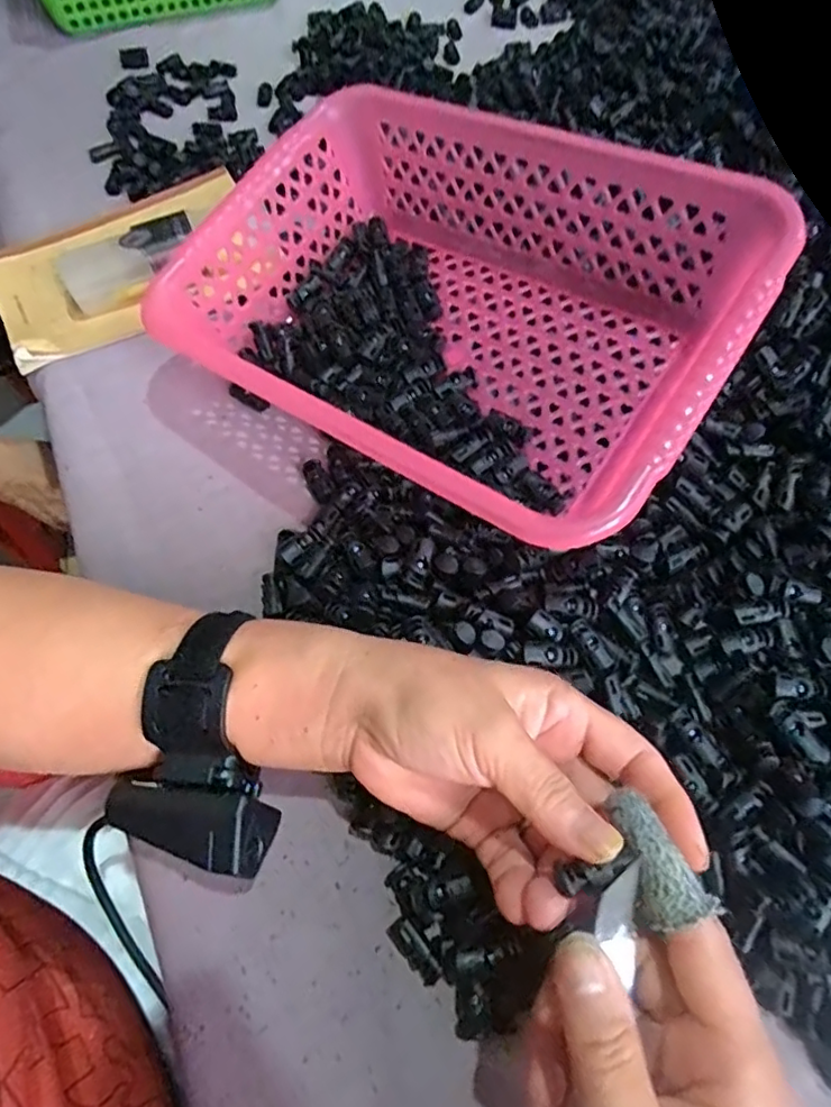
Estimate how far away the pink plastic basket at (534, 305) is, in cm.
35.7
